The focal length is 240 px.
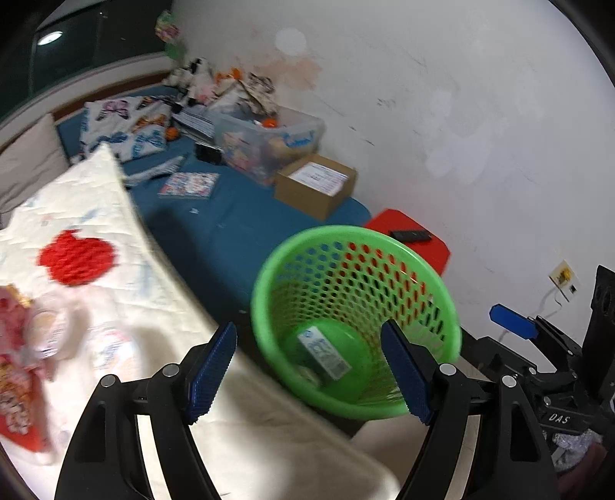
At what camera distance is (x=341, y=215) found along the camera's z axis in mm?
827

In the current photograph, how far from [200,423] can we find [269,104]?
3.688 ft

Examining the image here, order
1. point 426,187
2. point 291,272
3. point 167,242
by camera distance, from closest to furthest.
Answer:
point 291,272 < point 167,242 < point 426,187

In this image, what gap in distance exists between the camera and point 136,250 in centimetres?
21.4

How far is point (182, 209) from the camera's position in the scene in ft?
2.333

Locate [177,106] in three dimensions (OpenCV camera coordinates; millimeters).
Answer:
(-795, -955, 1064)

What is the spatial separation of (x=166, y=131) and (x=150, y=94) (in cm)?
34.1

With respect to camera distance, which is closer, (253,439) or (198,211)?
(253,439)

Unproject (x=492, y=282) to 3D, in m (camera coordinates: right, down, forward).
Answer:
(0.686, 0.079, 0.671)

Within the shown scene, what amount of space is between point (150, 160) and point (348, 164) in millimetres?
965

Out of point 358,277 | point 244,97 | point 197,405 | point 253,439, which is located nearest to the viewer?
point 197,405

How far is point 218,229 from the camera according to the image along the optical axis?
2.224ft

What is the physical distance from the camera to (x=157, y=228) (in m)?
0.643

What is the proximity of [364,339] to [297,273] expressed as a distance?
0.226 m

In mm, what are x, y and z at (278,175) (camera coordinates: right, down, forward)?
(-94, -285, 749)

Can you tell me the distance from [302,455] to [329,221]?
721mm

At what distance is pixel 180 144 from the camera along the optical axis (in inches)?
41.88

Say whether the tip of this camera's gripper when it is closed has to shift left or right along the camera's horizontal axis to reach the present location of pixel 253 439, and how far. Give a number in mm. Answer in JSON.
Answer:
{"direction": "left", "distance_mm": 37}

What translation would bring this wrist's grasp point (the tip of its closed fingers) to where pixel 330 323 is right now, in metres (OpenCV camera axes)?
(0.051, 0.098, 0.362)

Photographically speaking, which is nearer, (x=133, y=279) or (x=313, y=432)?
(x=313, y=432)

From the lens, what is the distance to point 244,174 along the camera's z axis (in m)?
0.894

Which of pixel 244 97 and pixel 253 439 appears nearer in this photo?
pixel 253 439

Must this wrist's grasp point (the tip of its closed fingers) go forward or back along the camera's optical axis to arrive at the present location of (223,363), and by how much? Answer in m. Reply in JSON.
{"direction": "back", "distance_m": 0.037}

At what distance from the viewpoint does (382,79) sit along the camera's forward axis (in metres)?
0.600

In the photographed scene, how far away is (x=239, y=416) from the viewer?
0.458 feet

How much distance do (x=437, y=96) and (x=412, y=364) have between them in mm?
799

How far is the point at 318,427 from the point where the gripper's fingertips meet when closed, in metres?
0.092
